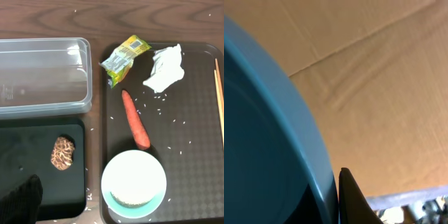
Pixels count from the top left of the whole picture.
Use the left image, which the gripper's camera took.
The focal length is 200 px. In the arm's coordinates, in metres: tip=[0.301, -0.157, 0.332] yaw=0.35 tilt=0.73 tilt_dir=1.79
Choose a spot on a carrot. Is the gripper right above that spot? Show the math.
Carrot: at (136, 118)
Going straight down, the gripper lands at: (117, 170)
Error right in the picture ≈ 0.035 m
Error up in the picture ≈ 0.107 m
Picture right, in the arm's axes = (cos(yaw), sin(yaw)) = (cos(0.35), sin(0.35)) = (0.939, 0.343)
Picture up, in the arm's axes = (-sin(yaw), cos(yaw)) = (-0.343, 0.939)
Move = error right × picture right + error up × picture up = 0.035 × (0.939, 0.343) + 0.107 × (-0.343, 0.939) = (-0.004, 0.112) m
New position = tip + move = (0.301, -0.157) + (-0.004, 0.112) = (0.297, -0.045) m
Length of the move = √((-0.004)² + 0.112²) = 0.112 m
Lined up (within 0.02 m)? 0.112 ≥ 0.02, so no
